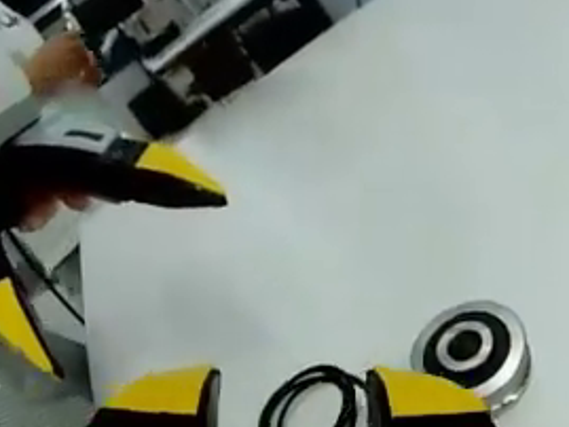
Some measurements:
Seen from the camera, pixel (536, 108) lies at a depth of 9.6 in.
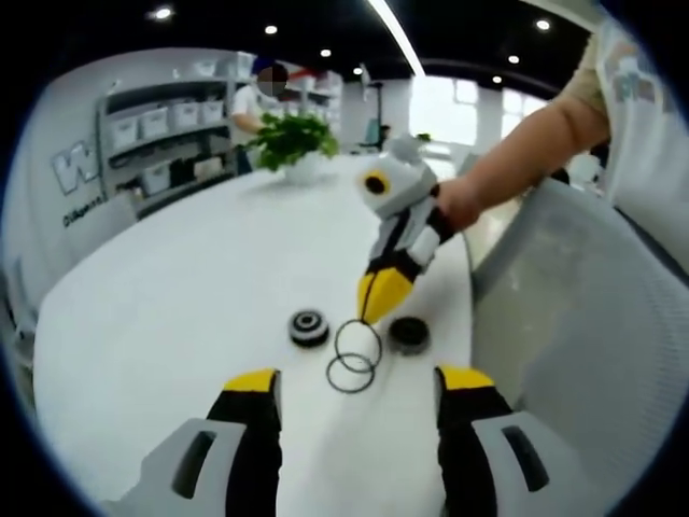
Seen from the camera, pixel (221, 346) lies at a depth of 8.5 in.
